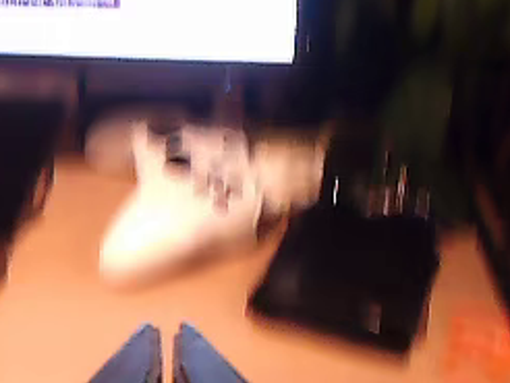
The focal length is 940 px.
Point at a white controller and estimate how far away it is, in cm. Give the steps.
Position in the image: (208, 187)
Endpoints: (126, 202), (319, 187)
Span in pixels = sqrt((319 - 126)^2 + (202 - 187)^2) = 194 px
Real span ≈ 12.5 cm
Distance = focal length * real span / span in pixels = 940 * 12.5 / 194 = 60.6 cm
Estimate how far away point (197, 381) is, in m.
0.110
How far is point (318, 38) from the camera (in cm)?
54.0
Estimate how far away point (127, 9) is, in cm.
53.9
